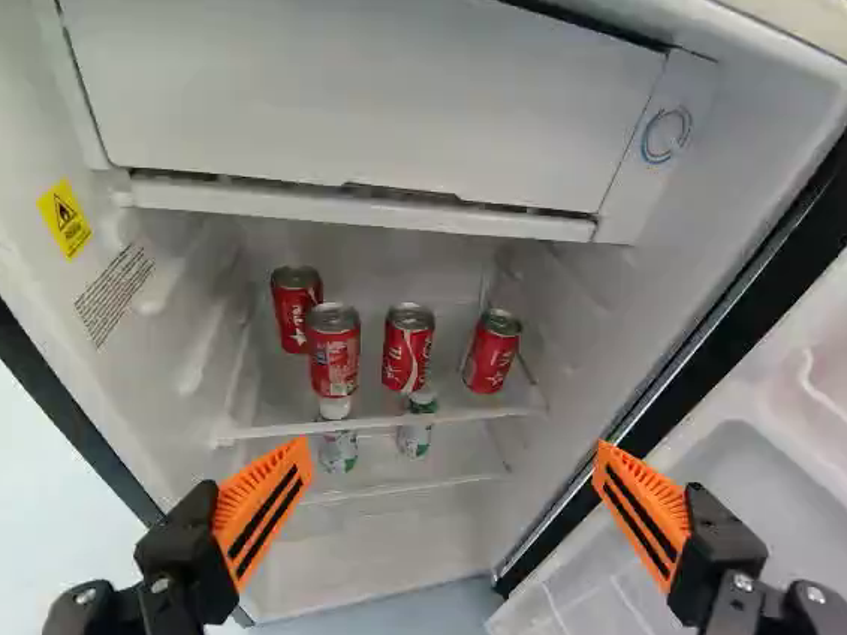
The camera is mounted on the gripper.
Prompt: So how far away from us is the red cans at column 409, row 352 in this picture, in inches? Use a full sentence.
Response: The range from the camera to the red cans at column 409, row 352 is 16.2 inches.

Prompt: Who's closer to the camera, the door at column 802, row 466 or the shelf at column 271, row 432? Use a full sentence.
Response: Of the door at column 802, row 466 and the shelf at column 271, row 432, the one in front from the camera's view is the door.

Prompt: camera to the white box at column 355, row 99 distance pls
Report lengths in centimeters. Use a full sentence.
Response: Relative to the camera, the white box at column 355, row 99 sits at a depth of 20.0 centimeters.

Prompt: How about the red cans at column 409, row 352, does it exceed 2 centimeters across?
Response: yep

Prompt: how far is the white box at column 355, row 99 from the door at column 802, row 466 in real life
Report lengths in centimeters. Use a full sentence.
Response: The direct distance between the door at column 802, row 466 and the white box at column 355, row 99 works out to 32.2 centimeters.

